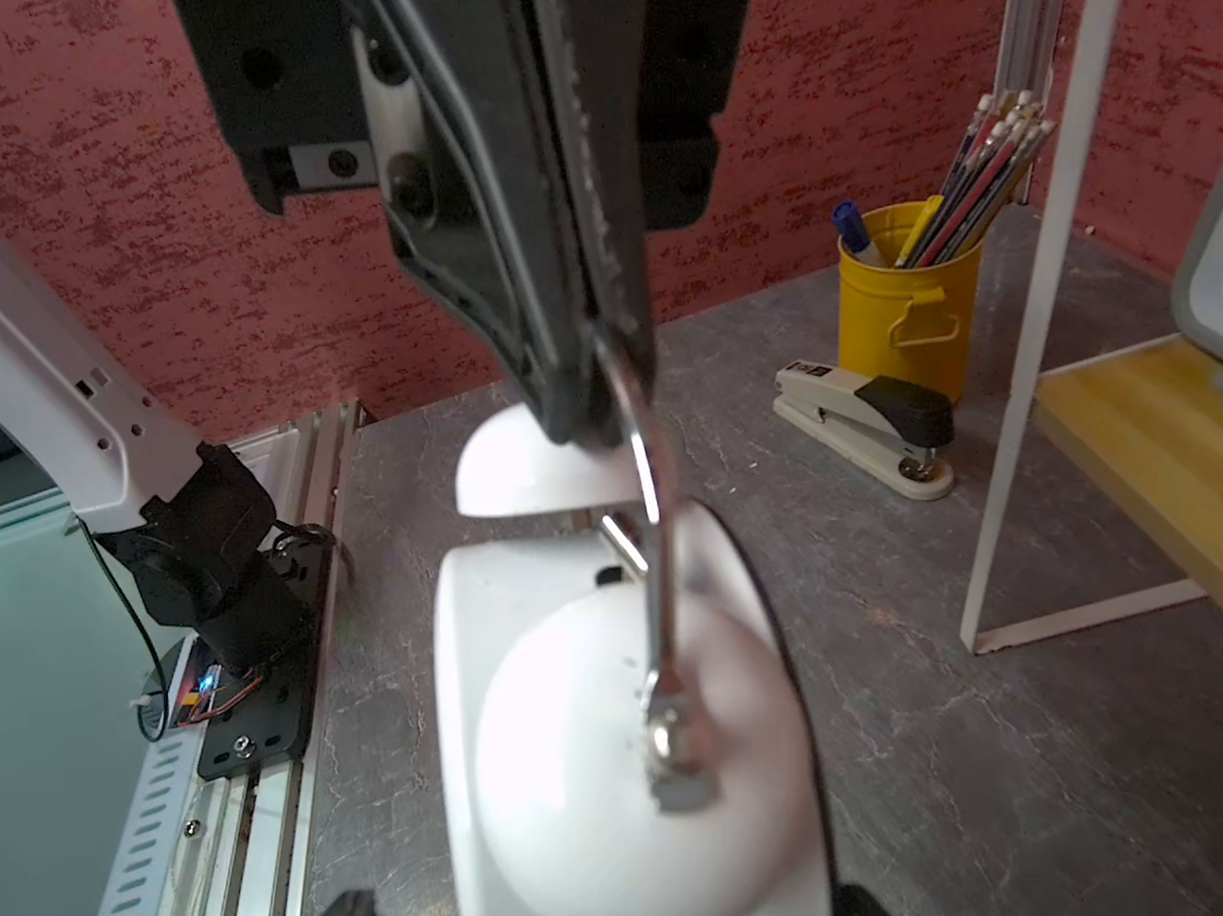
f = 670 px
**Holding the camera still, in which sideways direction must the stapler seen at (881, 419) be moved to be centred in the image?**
left

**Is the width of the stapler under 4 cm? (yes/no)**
No

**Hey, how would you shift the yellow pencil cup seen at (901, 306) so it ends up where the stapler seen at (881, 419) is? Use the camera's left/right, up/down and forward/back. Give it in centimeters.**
1.0 left, 6.8 down and 0.8 forward

